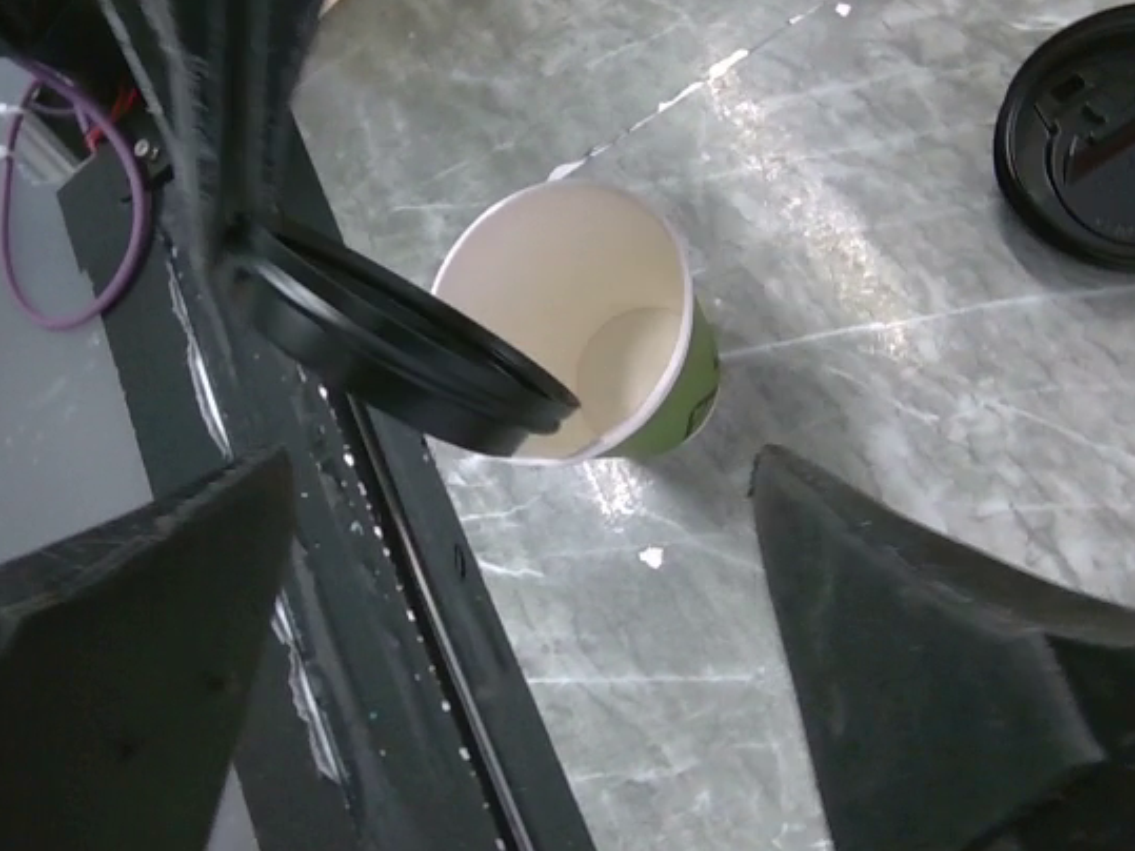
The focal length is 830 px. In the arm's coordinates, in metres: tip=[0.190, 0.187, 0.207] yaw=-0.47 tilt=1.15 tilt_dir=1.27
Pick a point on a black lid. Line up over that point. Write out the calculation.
Black lid: pixel (1106, 114)
Spot straight below the gripper: (730, 520)
Offset right in the image ≈ 0.142 m
Offset up in the image ≈ 0.135 m
Image right, in the arm's axes = (cos(yaw), sin(yaw)) = (cos(-0.47), sin(-0.47)) = (0.892, -0.453)
Image up, in the arm's axes = (-sin(yaw), cos(yaw)) = (0.453, 0.892)
Move = offset right × image right + offset up × image up = 0.142 × (0.892, -0.453) + 0.135 × (0.453, 0.892) = (0.188, 0.056) m
Goal = tip + move = (0.190, 0.187) + (0.188, 0.056) = (0.378, 0.243) m
Distance to move = √(0.188² + 0.056²) = 0.196 m
Lined up before moving (within 0.02 m)? 0.196 ≥ 0.02, so no
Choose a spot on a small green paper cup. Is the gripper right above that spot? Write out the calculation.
Small green paper cup: pixel (571, 270)
Spot straight below the gripper: (730, 520)
Offset right in the image ≈ -0.043 m
Offset up in the image ≈ 0.088 m
Image right, in the arm's axes = (cos(yaw), sin(yaw)) = (cos(-0.47), sin(-0.47)) = (0.892, -0.453)
Image up, in the arm's axes = (-sin(yaw), cos(yaw)) = (0.453, 0.892)
Move = offset right × image right + offset up × image up = -0.043 × (0.892, -0.453) + 0.088 × (0.453, 0.892) = (0.002, 0.098) m
Goal = tip + move = (0.190, 0.187) + (0.002, 0.098) = (0.192, 0.285) m
Distance to move = √(0.002² + 0.098²) = 0.098 m
Lined up (within 0.02 m)? 0.098 ≥ 0.02, so no
